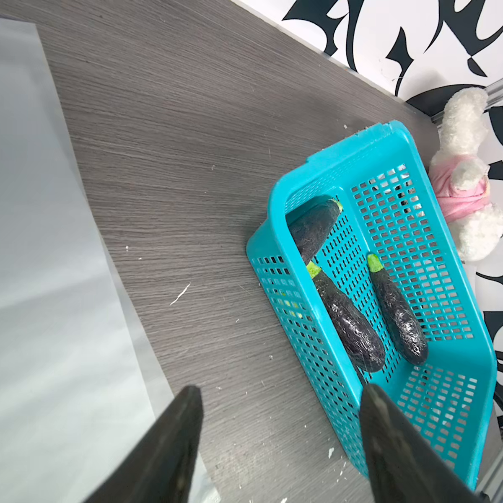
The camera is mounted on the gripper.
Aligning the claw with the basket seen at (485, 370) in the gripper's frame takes 27.8 cm right and 22.4 cm down.
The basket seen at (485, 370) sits 40.9 cm from the gripper's fingertips.
